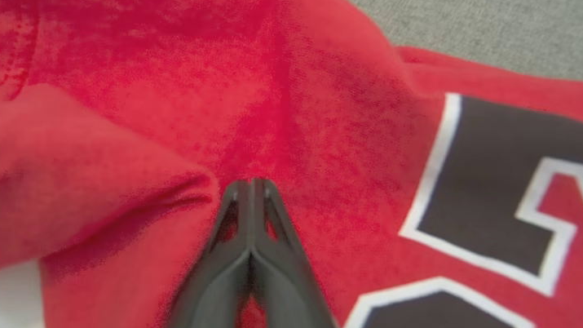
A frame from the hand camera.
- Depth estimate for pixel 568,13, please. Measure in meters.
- About 0.156 meters from the camera.
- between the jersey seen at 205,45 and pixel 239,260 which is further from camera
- The jersey seen at 205,45 is farther.
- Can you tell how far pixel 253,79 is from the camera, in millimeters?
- I'd say 116 millimeters.
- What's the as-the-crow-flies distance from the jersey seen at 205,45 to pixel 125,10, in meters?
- Roughly 0.025 meters.
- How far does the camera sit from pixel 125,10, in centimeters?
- I'd say 11.1 centimeters.
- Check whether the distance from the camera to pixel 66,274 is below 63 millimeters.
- nope
